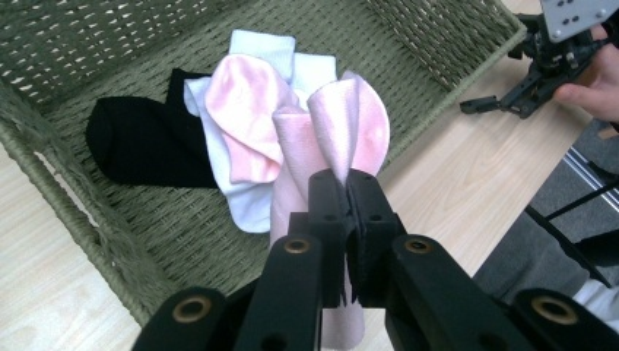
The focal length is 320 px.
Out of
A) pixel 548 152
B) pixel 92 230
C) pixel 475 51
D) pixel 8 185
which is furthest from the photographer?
pixel 548 152

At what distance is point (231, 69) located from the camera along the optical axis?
0.938 feet

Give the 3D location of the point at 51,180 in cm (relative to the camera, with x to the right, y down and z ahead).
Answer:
(-15.1, 0.3, 18.4)

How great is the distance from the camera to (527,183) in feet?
1.265

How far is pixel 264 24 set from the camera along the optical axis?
14.31 inches

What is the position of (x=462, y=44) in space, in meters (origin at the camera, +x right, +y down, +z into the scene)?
(0.163, -0.140, 0.338)

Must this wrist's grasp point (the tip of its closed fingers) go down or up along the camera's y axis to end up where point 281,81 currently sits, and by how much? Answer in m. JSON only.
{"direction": "up", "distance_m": 0.093}

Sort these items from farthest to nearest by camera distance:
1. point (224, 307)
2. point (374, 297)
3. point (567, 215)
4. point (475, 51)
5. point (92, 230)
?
point (567, 215)
point (475, 51)
point (92, 230)
point (374, 297)
point (224, 307)

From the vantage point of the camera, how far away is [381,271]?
0.268 feet

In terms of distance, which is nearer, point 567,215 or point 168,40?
point 168,40

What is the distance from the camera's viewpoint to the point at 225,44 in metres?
0.346

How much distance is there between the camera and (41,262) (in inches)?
10.36

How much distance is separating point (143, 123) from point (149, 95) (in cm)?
4.2

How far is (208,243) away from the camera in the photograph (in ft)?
0.951

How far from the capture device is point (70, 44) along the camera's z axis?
0.883 feet

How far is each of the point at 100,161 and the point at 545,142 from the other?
1.665ft

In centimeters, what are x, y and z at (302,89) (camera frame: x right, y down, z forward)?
(-0.7, -8.9, 32.9)

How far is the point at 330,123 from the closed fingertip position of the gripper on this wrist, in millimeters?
26

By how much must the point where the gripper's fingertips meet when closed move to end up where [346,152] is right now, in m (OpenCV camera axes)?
(0.004, -0.016, 0.002)

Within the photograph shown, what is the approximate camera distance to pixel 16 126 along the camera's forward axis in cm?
20.1

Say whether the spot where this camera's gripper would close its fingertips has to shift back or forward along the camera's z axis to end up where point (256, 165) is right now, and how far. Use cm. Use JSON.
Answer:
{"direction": "forward", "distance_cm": 15.3}

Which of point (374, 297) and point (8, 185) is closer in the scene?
point (374, 297)

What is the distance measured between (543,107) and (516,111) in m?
0.109

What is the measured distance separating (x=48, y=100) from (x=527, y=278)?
60.0 centimetres

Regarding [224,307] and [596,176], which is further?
[596,176]

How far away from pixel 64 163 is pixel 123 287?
4.71 inches

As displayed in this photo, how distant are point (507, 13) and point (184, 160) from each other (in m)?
0.327
